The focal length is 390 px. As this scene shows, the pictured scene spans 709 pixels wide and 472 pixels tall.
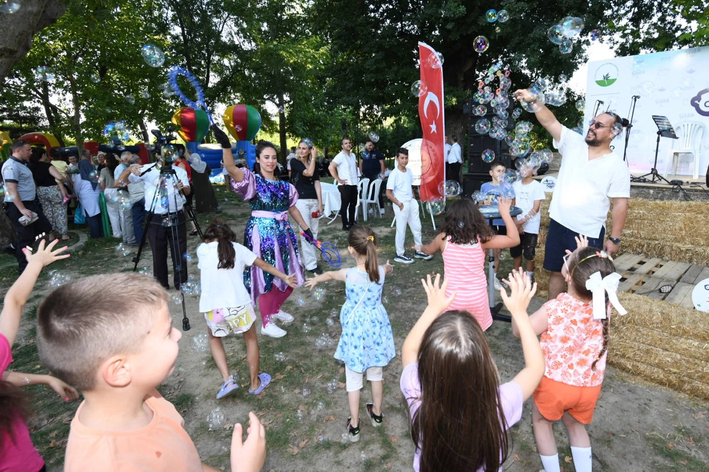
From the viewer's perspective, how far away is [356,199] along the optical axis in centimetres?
999

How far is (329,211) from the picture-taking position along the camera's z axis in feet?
36.8

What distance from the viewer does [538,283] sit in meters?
5.95

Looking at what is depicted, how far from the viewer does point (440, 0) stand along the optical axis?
49.8 ft

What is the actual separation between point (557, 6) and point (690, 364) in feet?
50.7

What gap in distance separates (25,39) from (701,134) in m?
17.8

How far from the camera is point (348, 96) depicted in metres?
17.6

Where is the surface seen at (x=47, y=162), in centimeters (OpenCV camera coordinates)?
(-715, -170, 910)

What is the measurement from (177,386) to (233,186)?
7.32 ft

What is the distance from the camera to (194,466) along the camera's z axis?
51.2 inches

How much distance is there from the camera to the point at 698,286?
4347 millimetres

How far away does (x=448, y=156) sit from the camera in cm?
1409

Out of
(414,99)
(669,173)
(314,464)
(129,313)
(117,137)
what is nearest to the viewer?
(129,313)

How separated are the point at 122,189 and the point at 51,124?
17.8 m

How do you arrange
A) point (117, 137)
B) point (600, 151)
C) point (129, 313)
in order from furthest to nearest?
point (117, 137), point (600, 151), point (129, 313)

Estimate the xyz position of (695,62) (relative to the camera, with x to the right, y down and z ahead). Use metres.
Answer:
(10.59, -5.40, 12.23)

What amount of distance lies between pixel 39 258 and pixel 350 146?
8278 millimetres

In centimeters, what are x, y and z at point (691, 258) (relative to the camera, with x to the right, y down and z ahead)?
(555, 37, 644)

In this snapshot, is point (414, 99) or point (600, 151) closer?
point (600, 151)

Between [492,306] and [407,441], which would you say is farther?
[492,306]

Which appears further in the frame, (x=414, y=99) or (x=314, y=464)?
(x=414, y=99)

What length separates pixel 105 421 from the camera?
1135 millimetres

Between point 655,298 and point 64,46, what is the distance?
22.1 meters
